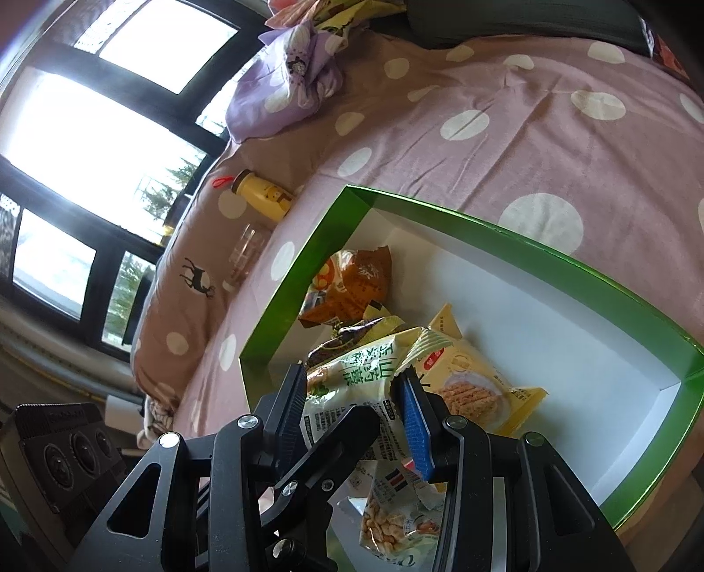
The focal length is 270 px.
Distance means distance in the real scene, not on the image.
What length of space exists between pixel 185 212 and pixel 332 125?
0.429m

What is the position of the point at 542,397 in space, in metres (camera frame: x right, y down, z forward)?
(0.098, 0.049, 0.107)

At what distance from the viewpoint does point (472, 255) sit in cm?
17.1

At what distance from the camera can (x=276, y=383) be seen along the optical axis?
0.260m

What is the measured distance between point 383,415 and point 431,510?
0.065 metres

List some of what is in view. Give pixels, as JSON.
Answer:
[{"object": "large window", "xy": [79, 131]}]

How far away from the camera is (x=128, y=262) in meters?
1.018

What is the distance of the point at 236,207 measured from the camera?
1.786 feet

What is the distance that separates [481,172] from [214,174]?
578mm

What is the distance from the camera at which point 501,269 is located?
150 mm

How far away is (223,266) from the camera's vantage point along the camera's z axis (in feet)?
1.916

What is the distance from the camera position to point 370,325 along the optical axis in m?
0.171

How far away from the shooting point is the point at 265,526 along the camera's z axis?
0.060 m

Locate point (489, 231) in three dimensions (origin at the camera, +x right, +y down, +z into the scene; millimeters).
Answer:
(64, -32, 111)

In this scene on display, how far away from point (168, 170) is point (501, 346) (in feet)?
4.692

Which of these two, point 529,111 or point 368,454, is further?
point 529,111

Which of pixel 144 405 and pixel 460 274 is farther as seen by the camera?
pixel 144 405

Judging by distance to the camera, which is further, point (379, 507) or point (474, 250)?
point (474, 250)
